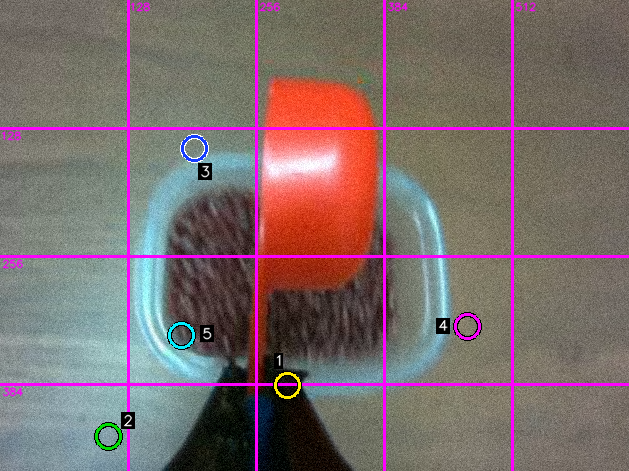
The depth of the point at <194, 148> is 29.3 cm.
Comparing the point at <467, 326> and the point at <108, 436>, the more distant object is the point at <467, 326>.
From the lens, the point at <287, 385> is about 8.2 cm away.
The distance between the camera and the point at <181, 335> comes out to 22.3 cm.
